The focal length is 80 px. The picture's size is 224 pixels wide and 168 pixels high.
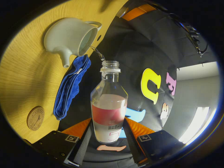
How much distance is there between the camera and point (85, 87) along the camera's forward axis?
488 millimetres

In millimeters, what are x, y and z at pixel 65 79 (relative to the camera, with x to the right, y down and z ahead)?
(-184, -23, 258)

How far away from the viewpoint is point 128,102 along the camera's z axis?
0.563m

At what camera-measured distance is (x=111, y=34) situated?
0.598 meters

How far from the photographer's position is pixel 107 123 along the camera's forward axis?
9.9 cm

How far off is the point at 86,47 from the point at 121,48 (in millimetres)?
573

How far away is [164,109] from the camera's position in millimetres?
785

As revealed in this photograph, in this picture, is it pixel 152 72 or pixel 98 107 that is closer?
pixel 98 107

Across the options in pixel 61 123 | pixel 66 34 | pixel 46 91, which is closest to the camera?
pixel 66 34

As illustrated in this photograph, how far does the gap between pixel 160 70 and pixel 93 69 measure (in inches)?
30.67

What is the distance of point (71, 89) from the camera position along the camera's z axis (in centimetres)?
26.6

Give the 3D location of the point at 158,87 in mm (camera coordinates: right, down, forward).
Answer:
(513, 45, 721)

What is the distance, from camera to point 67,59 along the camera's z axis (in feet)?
0.301

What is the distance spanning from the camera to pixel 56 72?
20.1 centimetres

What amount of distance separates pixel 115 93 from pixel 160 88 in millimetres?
856

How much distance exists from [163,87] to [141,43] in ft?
2.119

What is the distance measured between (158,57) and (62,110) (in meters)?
1.103

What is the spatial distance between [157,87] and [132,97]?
378 mm

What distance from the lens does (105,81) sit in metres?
0.110

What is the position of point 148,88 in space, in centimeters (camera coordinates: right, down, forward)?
(35.0, 5.0, 65.6)

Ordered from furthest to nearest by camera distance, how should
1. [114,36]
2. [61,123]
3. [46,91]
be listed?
1. [114,36]
2. [61,123]
3. [46,91]

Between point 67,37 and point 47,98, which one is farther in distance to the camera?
point 47,98

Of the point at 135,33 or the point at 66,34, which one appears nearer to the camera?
the point at 66,34
